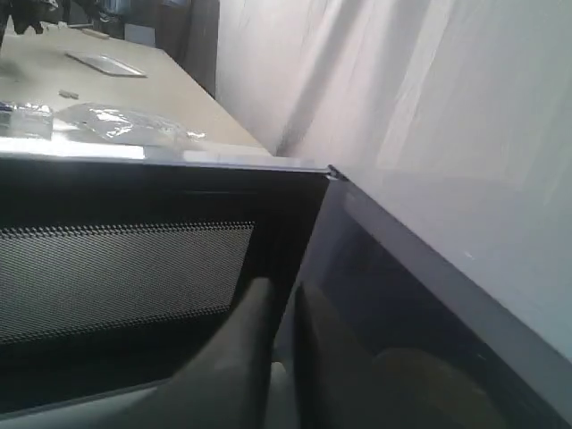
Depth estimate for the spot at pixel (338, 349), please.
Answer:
8.2 cm
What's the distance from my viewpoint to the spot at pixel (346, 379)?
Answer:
7.2 cm
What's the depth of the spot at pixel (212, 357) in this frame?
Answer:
7.8 cm
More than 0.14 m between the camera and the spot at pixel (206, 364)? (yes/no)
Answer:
no
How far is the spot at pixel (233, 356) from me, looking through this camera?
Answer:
7.8 cm
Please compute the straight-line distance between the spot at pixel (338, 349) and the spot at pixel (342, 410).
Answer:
2.0 cm
